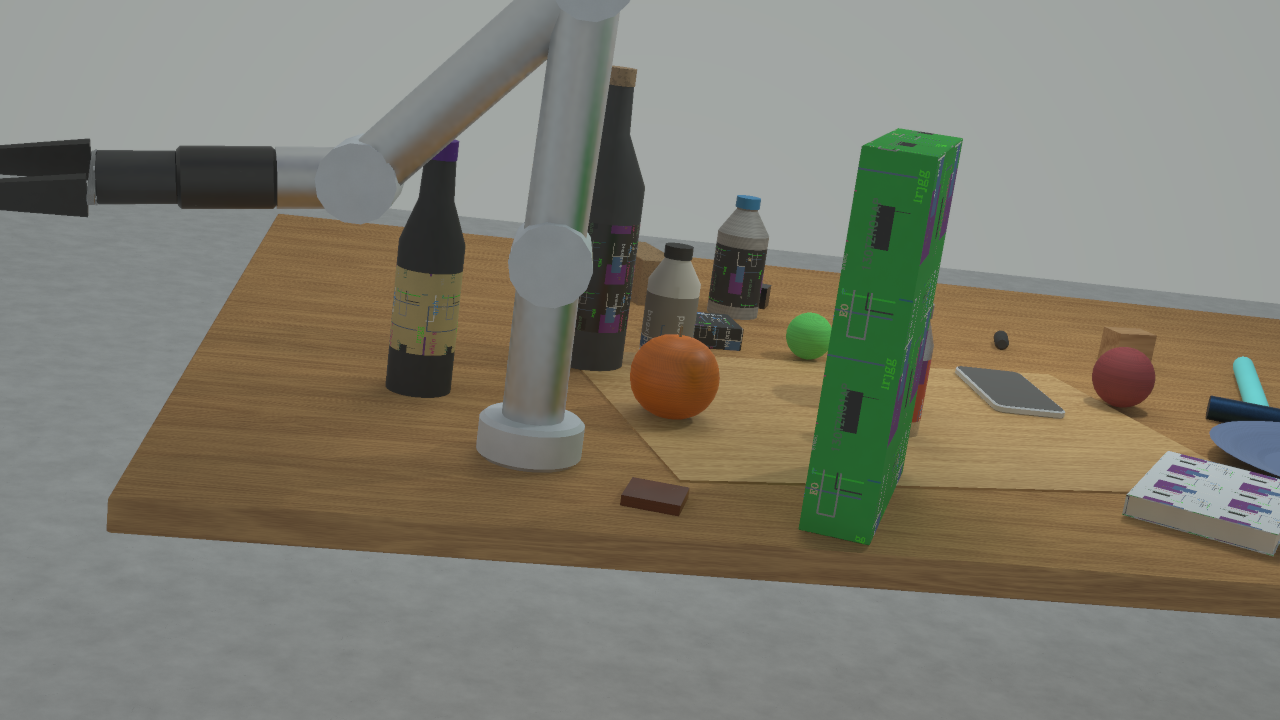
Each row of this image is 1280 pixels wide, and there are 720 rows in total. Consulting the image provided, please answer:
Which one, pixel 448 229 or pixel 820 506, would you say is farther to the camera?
pixel 448 229

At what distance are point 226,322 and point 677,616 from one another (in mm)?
1178

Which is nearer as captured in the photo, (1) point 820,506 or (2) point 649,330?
(1) point 820,506

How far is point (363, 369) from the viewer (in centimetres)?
145.8

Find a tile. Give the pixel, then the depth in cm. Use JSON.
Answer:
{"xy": [654, 496], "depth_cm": 118.9}

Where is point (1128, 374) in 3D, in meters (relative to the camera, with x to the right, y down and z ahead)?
(0.527, 0.016, 1.659)

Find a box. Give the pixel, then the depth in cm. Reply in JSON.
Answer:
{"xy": [879, 331], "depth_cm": 112.8}

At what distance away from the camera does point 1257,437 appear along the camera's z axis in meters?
1.597

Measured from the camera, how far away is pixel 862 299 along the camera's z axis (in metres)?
1.127

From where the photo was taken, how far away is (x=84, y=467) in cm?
283.6

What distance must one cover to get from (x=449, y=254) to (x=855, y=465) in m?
0.430

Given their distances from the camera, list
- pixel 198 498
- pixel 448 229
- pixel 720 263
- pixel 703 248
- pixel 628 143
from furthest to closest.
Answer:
pixel 703 248
pixel 720 263
pixel 628 143
pixel 448 229
pixel 198 498

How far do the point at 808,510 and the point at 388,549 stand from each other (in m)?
0.317

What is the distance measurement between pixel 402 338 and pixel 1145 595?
66.6 cm

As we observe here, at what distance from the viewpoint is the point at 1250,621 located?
284.9 centimetres

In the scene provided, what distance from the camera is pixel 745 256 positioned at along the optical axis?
6.130 ft

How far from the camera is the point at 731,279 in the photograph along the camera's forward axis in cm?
187.7

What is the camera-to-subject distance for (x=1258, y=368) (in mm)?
2013

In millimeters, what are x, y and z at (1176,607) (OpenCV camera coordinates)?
(417, 193, 1196)
